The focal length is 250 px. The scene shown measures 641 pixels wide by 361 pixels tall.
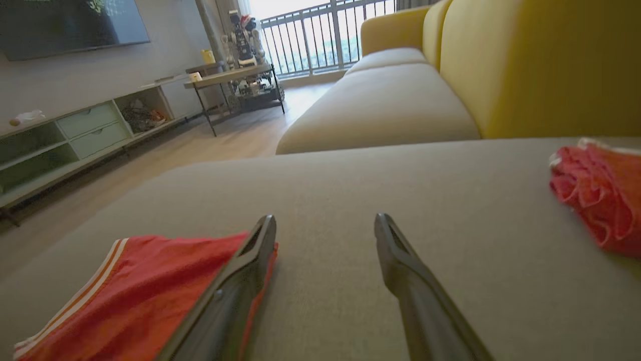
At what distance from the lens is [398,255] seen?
8.4 centimetres

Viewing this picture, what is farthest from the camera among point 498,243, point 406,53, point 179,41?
point 179,41

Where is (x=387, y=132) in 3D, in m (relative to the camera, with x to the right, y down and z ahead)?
(0.180, -0.129, 0.669)

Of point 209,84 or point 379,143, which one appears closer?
point 379,143

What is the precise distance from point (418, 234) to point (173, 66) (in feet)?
10.817

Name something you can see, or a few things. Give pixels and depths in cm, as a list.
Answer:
- crumpled cloth (596, 195): 20.2 cm
- garment (150, 291): 20.6 cm

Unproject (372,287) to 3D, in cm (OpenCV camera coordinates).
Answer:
(4.5, 9.3, 21.6)

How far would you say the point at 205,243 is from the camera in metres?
0.232

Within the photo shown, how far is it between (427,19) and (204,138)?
2.012 metres

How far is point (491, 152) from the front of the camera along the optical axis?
368 mm

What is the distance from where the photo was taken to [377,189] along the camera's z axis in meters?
0.330

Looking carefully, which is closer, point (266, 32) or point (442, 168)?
point (442, 168)

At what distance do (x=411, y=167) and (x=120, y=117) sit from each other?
93.03 inches

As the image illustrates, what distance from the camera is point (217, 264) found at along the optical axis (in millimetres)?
218

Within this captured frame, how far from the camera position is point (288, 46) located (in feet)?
11.533

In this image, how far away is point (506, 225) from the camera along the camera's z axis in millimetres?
238

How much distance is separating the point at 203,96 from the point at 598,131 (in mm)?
2977

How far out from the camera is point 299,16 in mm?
3274
